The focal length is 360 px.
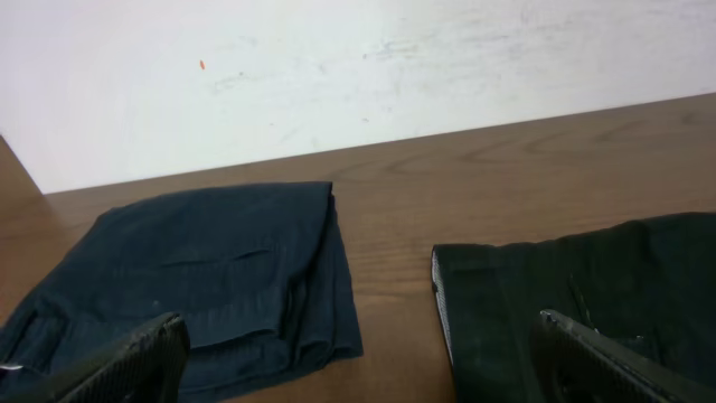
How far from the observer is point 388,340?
0.922 ft

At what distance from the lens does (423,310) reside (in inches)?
11.89

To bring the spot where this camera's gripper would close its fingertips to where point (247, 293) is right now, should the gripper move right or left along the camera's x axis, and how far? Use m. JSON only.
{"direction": "left", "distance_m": 0.086}

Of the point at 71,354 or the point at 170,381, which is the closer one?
the point at 170,381

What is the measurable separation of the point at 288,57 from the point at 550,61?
1.302ft

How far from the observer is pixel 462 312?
0.27 meters

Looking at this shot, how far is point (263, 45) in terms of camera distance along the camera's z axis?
0.52 meters

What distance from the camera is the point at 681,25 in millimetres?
534

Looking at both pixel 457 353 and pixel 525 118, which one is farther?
pixel 525 118

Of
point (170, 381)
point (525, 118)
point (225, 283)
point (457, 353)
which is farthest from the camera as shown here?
point (525, 118)

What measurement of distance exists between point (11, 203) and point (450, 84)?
736 millimetres

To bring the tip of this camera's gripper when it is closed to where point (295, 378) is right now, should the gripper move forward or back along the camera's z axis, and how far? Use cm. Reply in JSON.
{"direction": "forward", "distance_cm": 16.8}

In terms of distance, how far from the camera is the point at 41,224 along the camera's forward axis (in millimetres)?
528

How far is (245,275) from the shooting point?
0.967ft

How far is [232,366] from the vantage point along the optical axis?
25.3cm

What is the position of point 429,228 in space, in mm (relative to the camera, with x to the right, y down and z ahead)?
(73, 29, 394)

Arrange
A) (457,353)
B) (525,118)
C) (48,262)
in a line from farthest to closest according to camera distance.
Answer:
(525,118), (48,262), (457,353)

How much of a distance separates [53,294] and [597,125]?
27.07 inches

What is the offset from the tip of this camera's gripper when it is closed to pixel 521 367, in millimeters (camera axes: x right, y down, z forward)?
(104, 73, 137)

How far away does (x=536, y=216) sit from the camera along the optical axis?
386mm

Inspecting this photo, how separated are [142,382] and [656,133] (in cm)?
64.6

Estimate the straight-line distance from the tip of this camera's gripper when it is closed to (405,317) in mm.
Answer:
215

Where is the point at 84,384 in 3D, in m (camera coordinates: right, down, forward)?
(-0.047, 0.031, 0.061)

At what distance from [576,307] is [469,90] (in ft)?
1.28

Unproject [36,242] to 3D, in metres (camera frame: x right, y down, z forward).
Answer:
(-0.439, 0.055, 0.485)

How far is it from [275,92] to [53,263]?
362 millimetres

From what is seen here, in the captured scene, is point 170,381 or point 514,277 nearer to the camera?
point 170,381
